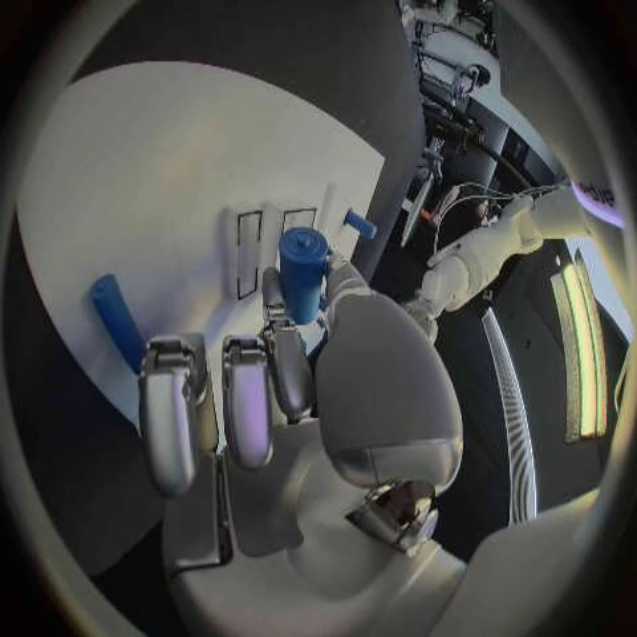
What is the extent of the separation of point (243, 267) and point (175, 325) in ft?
0.193

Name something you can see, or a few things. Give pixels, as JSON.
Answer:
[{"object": "blue peg", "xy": [117, 323]}]

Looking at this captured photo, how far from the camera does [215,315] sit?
0.131m

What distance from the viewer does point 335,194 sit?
187 millimetres

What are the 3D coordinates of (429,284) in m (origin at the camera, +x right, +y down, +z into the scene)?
(0.253, -0.058, 0.346)

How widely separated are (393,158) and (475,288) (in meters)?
0.295

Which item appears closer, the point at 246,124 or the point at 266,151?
the point at 246,124

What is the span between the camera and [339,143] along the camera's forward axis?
147 millimetres

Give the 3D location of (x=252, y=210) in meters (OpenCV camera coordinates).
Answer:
(-0.039, -0.054, 0.102)

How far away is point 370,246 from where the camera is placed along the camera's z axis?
458 mm

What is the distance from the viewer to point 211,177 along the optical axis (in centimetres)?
7.8

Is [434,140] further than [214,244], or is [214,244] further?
[434,140]

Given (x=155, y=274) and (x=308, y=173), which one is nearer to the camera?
(x=155, y=274)

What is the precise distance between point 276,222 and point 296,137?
0.183ft

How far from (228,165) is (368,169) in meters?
0.219

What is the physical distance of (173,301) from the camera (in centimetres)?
9.3

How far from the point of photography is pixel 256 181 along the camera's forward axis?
0.104 metres

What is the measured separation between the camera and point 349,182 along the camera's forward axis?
0.659ft
